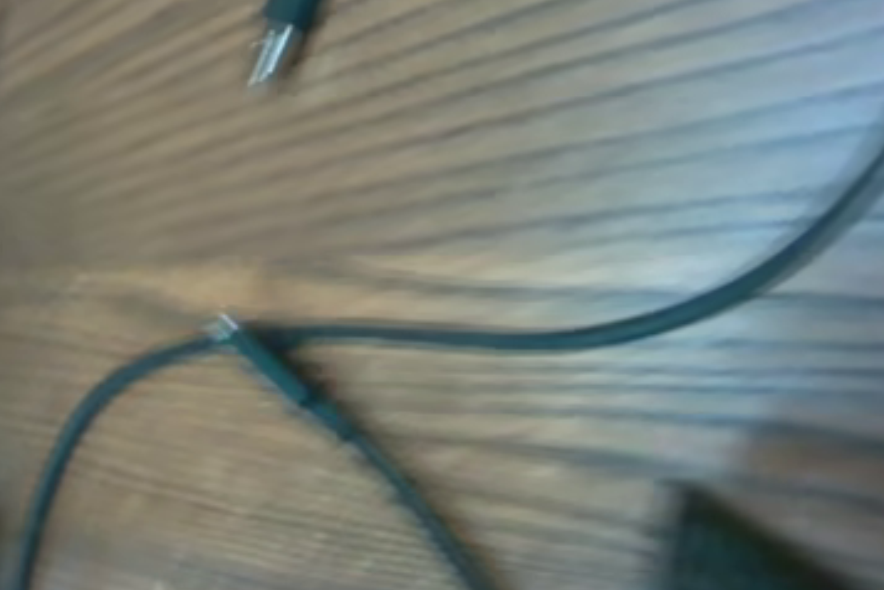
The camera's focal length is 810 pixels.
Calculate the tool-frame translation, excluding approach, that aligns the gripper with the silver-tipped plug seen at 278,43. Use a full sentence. To line the gripper up with the silver-tipped plug seen at 278,43, it should move 1.4cm left and 2.8cm up.
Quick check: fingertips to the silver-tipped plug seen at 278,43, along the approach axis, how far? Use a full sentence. Along where the gripper points, the separation between its tips and the silver-tipped plug seen at 278,43 is 12.9cm.
